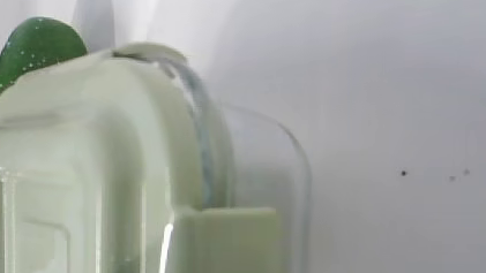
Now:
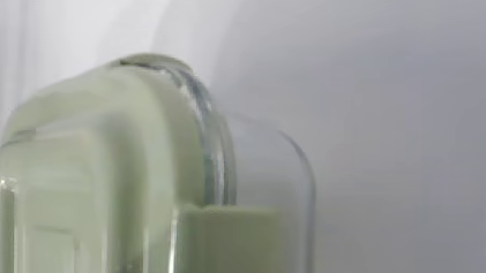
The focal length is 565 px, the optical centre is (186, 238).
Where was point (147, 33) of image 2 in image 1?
out of view
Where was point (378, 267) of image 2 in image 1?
[394, 113]
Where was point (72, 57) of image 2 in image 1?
out of view
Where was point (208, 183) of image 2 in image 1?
moved
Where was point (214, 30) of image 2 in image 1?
out of view
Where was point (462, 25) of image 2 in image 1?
out of view
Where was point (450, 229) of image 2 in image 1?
out of view
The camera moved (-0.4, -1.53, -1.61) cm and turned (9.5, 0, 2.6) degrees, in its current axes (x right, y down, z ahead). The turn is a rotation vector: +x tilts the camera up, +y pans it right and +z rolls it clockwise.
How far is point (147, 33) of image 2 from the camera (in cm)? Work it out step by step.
Same point in image 1: out of view, so can't triangulate
Depth: about 21.0 cm
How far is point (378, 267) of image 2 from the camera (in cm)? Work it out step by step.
Same point in image 1: (394, 113)
Lens distortion: small
With the camera's turn undone = (394, 113) rotated by (-9.5, 0, -2.6) degrees = (385, 200)
Shift in y = 200 - 267 = -67 px
Pixels from centre = 200 - 238 = -38 px
Depth = (focal length * move down - pixels from centre * move ahead) / shift = (565 * (-1.53) - (-38) * (-1.61)) / (-67) = (-864.45 - 61.18) / (-67) = -925.63 / (-67) = 13.8 cm
